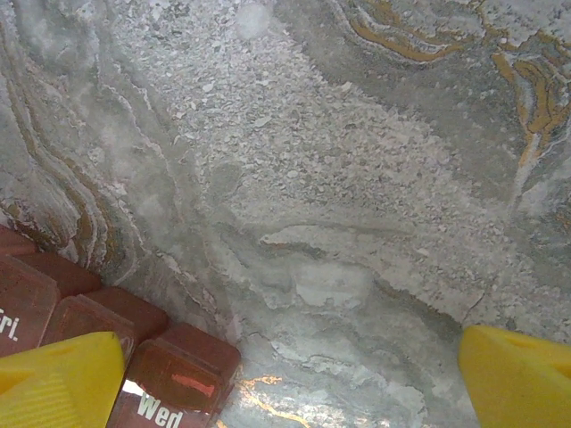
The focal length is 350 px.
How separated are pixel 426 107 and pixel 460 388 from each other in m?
0.089

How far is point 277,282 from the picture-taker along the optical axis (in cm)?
11.7

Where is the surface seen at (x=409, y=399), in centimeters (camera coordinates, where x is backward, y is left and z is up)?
(-11.1, -3.9, -6.0)

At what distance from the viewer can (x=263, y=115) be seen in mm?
117

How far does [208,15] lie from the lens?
0.120 meters

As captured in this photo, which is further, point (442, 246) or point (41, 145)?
point (41, 145)

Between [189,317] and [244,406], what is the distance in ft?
0.118

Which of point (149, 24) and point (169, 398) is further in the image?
point (149, 24)

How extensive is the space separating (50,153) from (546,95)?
17.0cm

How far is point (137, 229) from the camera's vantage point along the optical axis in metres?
0.125

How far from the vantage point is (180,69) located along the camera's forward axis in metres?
0.121

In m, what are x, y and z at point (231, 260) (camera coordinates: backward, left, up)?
(-0.120, 0.019, -0.016)

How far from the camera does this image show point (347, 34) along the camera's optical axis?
0.112m

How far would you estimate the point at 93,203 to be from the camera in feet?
0.419

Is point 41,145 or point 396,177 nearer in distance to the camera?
point 396,177

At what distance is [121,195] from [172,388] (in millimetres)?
68

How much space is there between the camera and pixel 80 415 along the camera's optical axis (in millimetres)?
77
